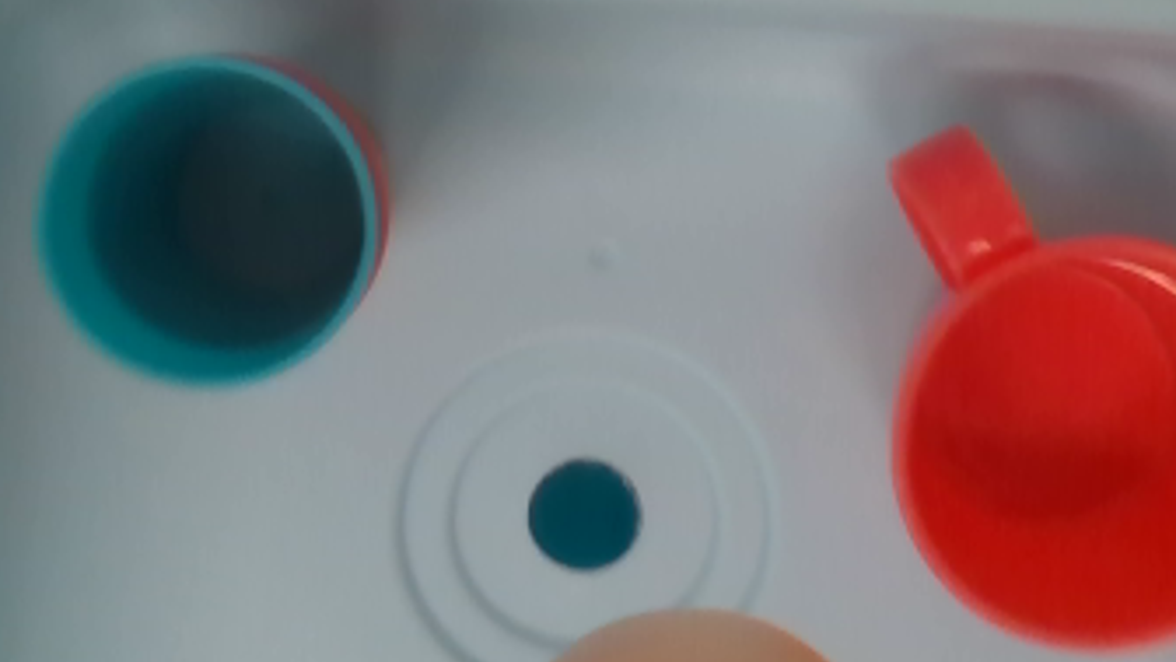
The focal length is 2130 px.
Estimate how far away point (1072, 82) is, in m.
0.334
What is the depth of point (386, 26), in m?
0.330
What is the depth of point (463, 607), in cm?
34.1
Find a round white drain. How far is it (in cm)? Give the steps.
Location: (586, 488)
Edges: (407, 558), (750, 436)
Size in the image = sqrt((750 - 407)^2 + (558 - 436)^2) = 364 px
True size ≈ 5.8 cm
Distance = focal length * true size / size in the image = 2130 * 5.8 / 364 = 33.9 cm
